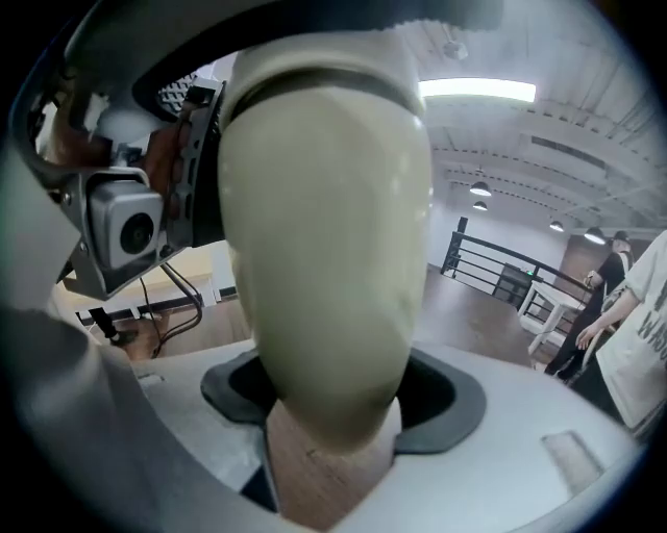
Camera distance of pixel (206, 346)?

Depth: 10.0 inches.

